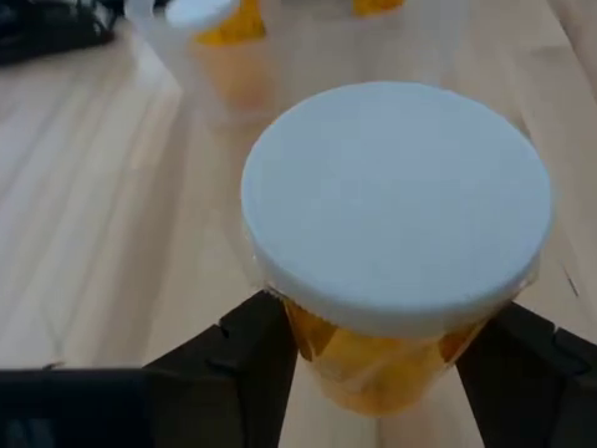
the white cap at pixel [397, 182] measured width (centimeters): 4.7
